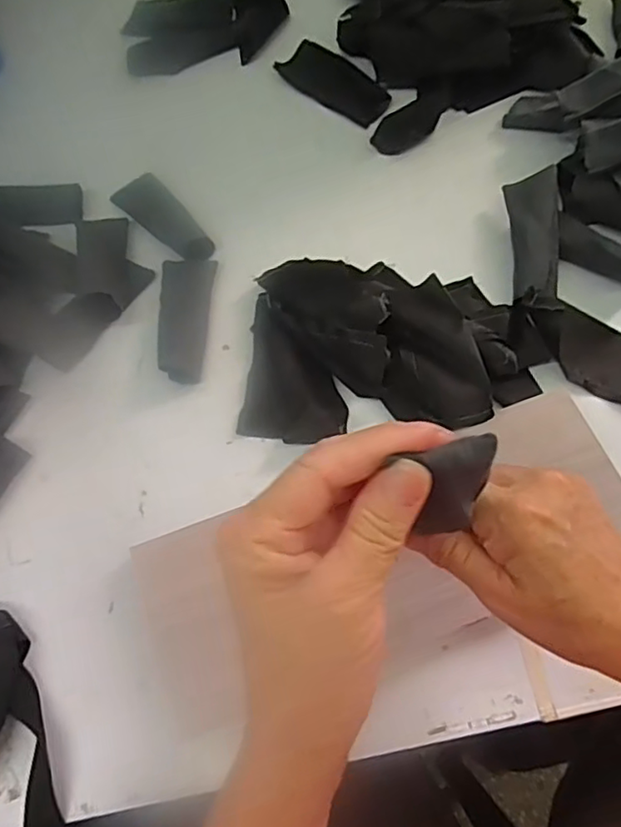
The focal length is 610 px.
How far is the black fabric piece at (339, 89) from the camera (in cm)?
56.8
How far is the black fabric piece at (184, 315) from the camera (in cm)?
47.1
